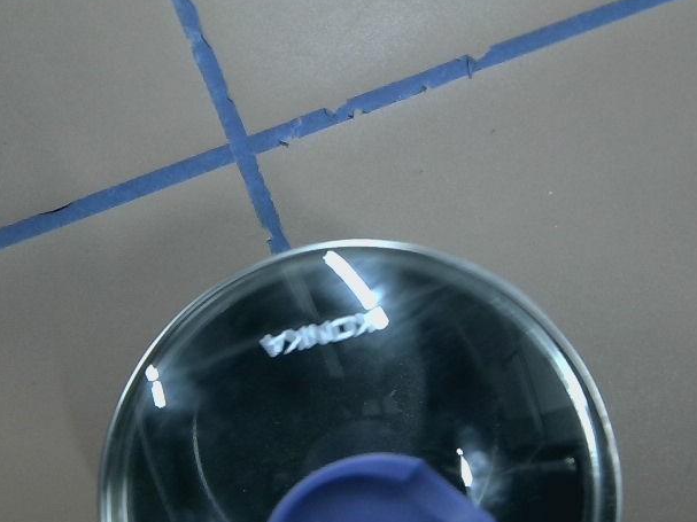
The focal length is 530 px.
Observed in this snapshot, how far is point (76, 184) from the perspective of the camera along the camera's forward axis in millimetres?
266

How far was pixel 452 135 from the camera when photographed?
0.276m

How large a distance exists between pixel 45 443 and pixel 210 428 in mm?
106

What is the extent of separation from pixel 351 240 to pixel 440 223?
0.046m

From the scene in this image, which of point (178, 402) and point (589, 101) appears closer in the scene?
point (178, 402)

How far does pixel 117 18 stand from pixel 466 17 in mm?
179

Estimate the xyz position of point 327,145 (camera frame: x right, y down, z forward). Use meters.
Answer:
(-0.011, -0.059, 0.273)

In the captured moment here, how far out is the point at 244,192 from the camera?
10.64 inches

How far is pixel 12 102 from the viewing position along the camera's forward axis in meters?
0.266

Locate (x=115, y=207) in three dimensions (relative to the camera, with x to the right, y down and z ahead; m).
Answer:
(-0.117, -0.027, 0.267)

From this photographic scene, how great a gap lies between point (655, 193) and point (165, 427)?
0.264 metres

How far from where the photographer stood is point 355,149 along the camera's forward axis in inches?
10.77

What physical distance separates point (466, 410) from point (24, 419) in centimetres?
21.3

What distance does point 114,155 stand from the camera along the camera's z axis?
10.54 inches

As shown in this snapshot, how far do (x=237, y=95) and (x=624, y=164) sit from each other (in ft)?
0.668

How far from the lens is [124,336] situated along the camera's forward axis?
0.264 m

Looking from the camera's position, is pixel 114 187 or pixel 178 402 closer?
pixel 178 402

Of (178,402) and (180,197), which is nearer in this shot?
(178,402)

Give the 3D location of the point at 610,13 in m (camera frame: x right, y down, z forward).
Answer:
(0.138, -0.131, 0.283)

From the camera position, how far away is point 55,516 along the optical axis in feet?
0.850

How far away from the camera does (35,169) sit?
0.266 metres
